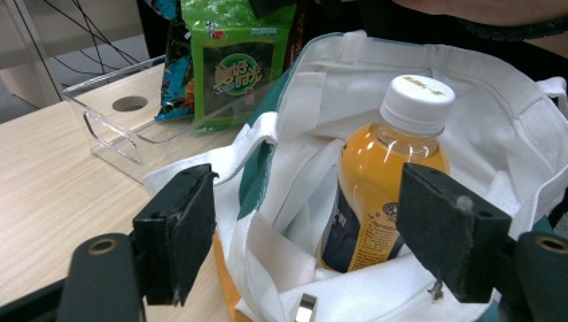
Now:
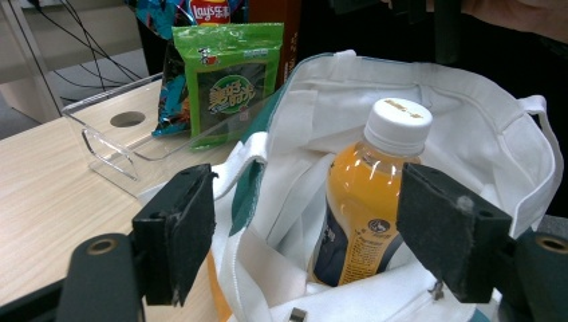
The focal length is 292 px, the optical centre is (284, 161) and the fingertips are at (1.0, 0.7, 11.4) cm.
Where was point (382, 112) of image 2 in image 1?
[401, 88]
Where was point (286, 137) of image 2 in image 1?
[293, 121]
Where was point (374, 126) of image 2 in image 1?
[392, 104]
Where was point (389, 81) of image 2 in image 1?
[399, 63]
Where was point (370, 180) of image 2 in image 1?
[385, 162]
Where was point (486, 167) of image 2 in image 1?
[500, 153]
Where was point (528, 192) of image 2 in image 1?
[548, 178]
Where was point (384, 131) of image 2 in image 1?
[403, 108]
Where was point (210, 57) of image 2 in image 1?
[217, 31]
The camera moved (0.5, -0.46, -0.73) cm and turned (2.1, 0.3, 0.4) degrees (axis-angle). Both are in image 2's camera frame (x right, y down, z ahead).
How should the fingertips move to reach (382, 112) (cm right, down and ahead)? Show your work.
Same point in image 1: (401, 88)
Lens distortion: small
Corrected for the turn = (401, 88) rotated by (-2.1, -0.3, -0.4) degrees = (398, 99)
Shift in x = 398 - 382 = 16 px
Pixels from centre = 398 - 284 = 114 px
Depth = (focal length * move right - pixels from centre * move ahead) / shift = (292 * 0.5 - 114 * (-0.73)) / 16 = (146 - (-83.22)) / 16 = 229.22 / 16 = 14.3 cm
Right of the camera = (x - centre x) * depth / focal length = (382 - 284) * 14.3 / 292 = 4.8 cm
Down from the camera = (y - centre y) * depth / focal length = (112 - 161) * 14.3 / 292 = -2.4 cm
Offset = (right, down, depth) - fingertips = (4.8, -2.4, 14.3) - (1.0, 0.7, 11.4) = (3.8, -3.1, 2.9) cm
If I closed now, would that point be between the fingertips? no
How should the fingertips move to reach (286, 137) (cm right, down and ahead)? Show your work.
Same point in image 1: (293, 121)
Lens distortion: small
Corrected for the turn = (293, 121) rotated by (-2.1, -0.3, -0.4) degrees = (291, 132)
Shift in x = 291 - 286 = 5 px, too small to triangulate
Depth: about 30.8 cm
Right of the camera = (x - centre x) * depth / focal length = (286 - 284) * 30.8 / 292 = 0.2 cm
Down from the camera = (y - centre y) * depth / focal length = (137 - 161) * 30.8 / 292 = -2.5 cm
Offset = (right, down, depth) - fingertips = (0.2, -2.5, 30.8) - (1.0, 0.7, 11.4) = (-0.8, -3.2, 19.4) cm
If I closed now, would that point be between the fingertips? no
